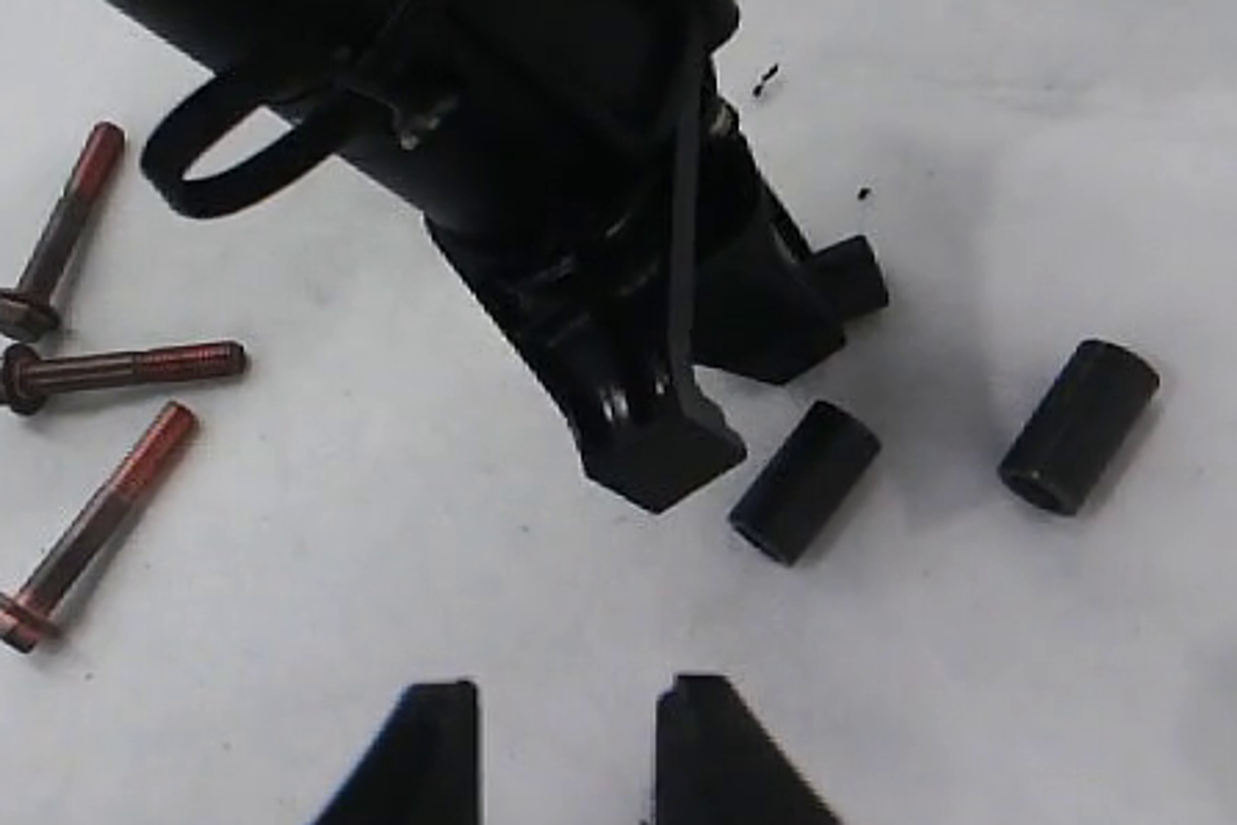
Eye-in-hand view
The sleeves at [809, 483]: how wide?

18 mm.

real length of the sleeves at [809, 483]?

36 mm.

